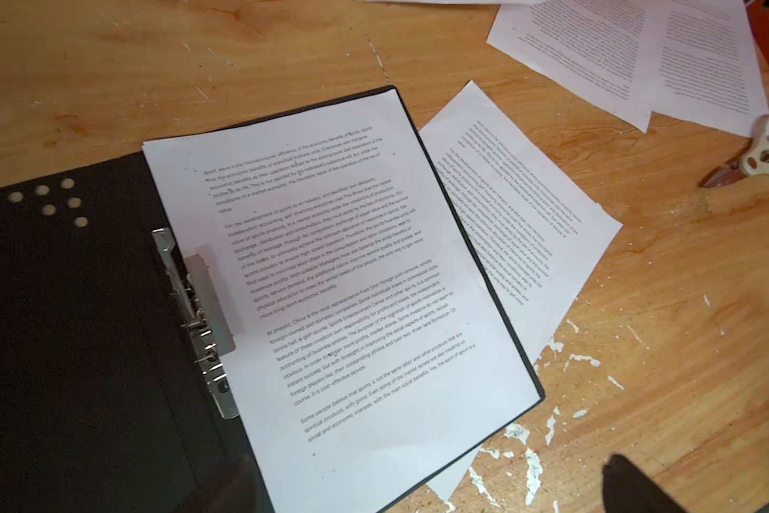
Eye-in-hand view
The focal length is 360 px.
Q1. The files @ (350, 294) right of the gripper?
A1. no

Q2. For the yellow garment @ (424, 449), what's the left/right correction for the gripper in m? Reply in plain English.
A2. I can't answer that: there isn't a yellow garment in the photo.

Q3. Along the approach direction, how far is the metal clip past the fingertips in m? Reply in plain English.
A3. Estimated 0.161 m.

